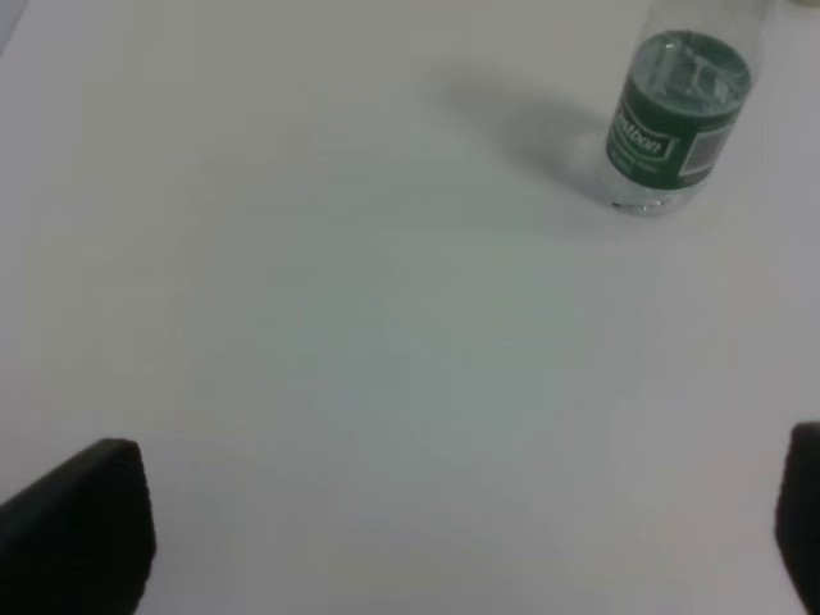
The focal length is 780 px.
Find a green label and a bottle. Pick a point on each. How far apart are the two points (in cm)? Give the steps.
Green label: at (687, 86), depth ≈ 34.7 cm
Bottle: at (698, 54), depth ≈ 34.0 cm
Difference in the image plane ≈ 1.2 cm
Depth difference = 34.7 − 34.0 = 0.7 cm
Straight-line distance = √(difference in the image plane² + depth difference²) = √(1.2² + 0.7²) = 1.4 cm
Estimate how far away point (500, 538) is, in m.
0.31
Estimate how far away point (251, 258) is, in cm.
40.0
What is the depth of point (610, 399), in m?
0.35
